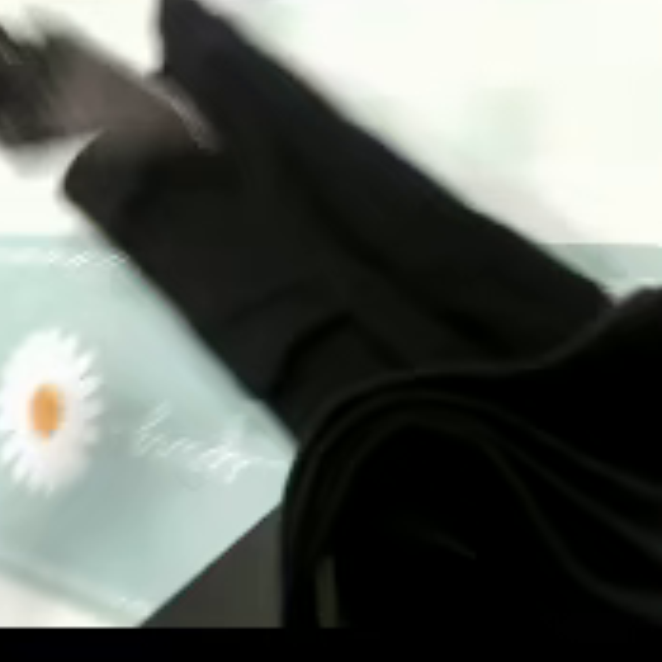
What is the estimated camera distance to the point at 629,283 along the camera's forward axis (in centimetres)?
41.0

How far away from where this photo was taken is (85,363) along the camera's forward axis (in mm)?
612

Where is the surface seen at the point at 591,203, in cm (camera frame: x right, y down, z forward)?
(12.5, -6.1, 42.5)

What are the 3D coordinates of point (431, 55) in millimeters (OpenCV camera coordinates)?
(55, -150, 483)

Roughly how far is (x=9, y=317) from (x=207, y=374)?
0.695 ft

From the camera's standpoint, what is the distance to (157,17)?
1.949 ft

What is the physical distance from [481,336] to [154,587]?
0.912ft

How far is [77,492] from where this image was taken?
1.979 ft

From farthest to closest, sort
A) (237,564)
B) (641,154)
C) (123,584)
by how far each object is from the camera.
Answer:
(123,584), (641,154), (237,564)

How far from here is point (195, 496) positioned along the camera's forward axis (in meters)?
0.54

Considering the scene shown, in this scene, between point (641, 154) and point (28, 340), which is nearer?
point (641, 154)

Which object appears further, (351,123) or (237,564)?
(351,123)

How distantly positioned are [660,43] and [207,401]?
317 mm

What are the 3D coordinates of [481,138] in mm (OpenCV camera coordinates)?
(78, -100, 462)

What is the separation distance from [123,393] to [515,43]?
33.0cm

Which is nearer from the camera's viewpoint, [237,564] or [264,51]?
[237,564]

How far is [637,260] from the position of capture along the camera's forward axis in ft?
1.34

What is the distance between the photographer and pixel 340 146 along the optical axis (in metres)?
0.50

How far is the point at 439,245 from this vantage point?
0.46 m

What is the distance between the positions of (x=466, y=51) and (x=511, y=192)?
8.4 centimetres

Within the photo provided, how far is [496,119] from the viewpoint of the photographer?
45.8 cm

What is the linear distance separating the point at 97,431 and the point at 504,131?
33.7cm

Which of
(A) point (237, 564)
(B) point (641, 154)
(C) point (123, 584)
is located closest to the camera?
(A) point (237, 564)
